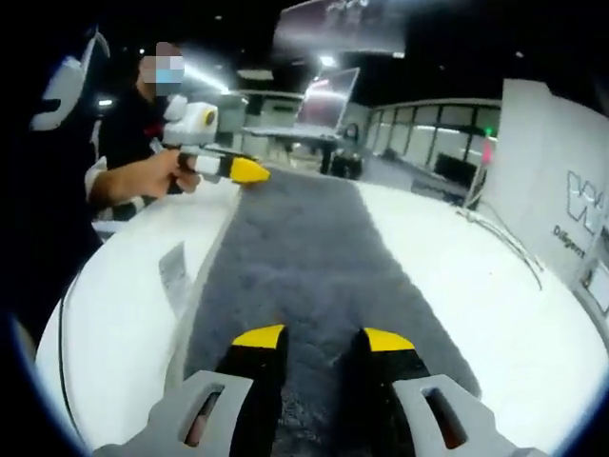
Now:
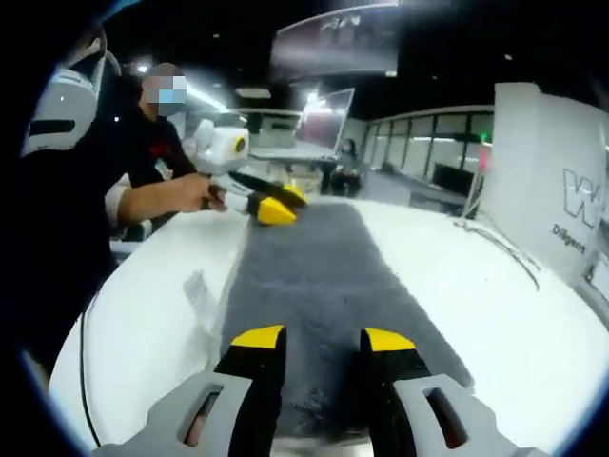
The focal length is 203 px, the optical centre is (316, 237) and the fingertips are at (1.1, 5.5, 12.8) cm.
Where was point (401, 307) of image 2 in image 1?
[402, 298]
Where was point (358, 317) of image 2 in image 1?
[355, 309]
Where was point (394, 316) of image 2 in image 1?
[395, 309]
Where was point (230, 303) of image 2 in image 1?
[209, 288]
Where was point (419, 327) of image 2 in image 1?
[422, 322]
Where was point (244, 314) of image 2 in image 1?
[225, 302]
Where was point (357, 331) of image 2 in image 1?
[355, 328]
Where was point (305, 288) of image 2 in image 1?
[297, 274]
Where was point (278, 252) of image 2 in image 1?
[266, 233]
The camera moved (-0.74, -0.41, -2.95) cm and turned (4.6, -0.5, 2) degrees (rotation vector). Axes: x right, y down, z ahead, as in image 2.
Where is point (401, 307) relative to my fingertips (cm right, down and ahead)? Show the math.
Match in image 1: (402, 298)
Lens distortion: too large to triangulate
Depth by eye ≈ 16.6 cm
Right of the camera ≈ 7.7 cm
Down from the camera ≈ 6.3 cm
Offset = (right, down, depth) − fingertips = (7.7, 6.3, 16.6) − (1.1, 5.5, 12.8) = (6.6, 0.8, 3.8) cm
Between the fingers? no
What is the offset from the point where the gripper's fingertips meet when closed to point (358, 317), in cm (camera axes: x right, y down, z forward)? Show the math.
Match in image 1: (355, 309)
Lens distortion: too large to triangulate
Depth by eye ≈ 15.1 cm
Right of the camera ≈ 3.3 cm
Down from the camera ≈ 6.4 cm
Offset = (right, down, depth) − fingertips = (3.3, 6.4, 15.1) − (1.1, 5.5, 12.8) = (2.2, 0.9, 2.3) cm
Between the fingers? no
